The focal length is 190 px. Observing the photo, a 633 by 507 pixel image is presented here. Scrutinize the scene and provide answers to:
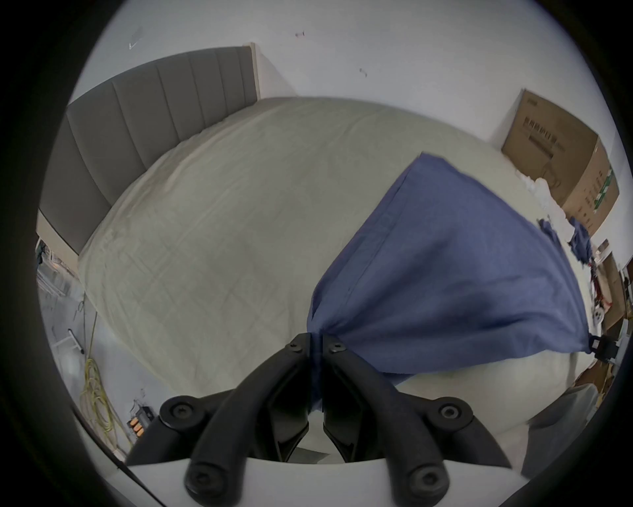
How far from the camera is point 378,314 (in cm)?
16.4

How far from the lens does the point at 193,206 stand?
0.257 meters

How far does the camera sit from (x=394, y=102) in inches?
28.60

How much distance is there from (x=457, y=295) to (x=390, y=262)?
0.089 metres

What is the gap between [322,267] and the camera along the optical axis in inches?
7.70

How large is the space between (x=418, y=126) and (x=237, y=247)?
75.6cm

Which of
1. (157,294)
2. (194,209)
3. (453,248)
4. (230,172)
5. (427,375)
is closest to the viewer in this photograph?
(427,375)

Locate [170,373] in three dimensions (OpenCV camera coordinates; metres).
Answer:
(-0.145, 0.118, 0.122)

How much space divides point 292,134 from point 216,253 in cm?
36.4

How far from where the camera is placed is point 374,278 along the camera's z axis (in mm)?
184

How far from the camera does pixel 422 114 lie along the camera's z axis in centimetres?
72.2

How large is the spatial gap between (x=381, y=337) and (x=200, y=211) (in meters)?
0.291

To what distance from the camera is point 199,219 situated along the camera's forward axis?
0.238 m

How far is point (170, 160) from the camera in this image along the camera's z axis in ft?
1.238

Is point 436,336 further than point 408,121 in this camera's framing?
No

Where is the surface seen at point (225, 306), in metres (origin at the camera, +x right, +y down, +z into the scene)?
(-0.092, 0.053, 0.168)

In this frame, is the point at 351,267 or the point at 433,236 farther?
the point at 433,236

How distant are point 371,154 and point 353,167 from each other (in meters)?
0.082

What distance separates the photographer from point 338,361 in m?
0.073

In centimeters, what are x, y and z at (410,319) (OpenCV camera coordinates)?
(9.0, 6.3, 15.8)

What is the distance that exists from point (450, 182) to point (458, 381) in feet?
1.141

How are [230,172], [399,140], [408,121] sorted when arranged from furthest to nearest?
[408,121], [399,140], [230,172]

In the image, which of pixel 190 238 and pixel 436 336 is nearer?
pixel 436 336
